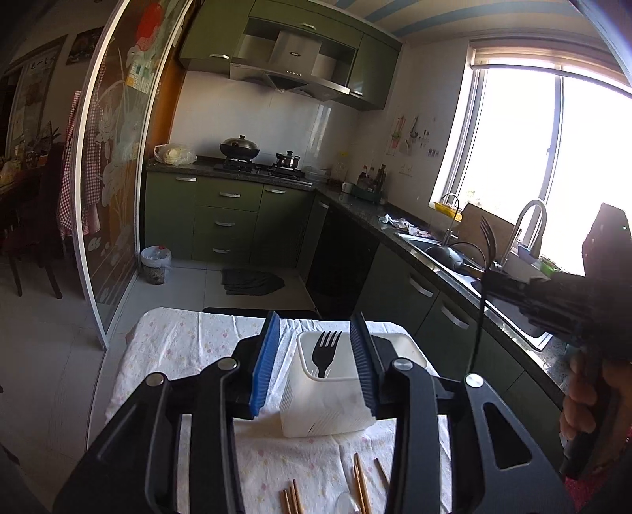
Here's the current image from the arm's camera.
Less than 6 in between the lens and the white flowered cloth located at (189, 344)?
no
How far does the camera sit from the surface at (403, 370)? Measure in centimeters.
7.2 cm
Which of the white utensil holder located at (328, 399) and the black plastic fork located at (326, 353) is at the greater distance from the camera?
the black plastic fork
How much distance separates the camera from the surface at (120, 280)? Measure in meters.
1.158 m
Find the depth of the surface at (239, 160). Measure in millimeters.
1759 mm
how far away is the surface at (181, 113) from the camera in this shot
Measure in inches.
64.3 in
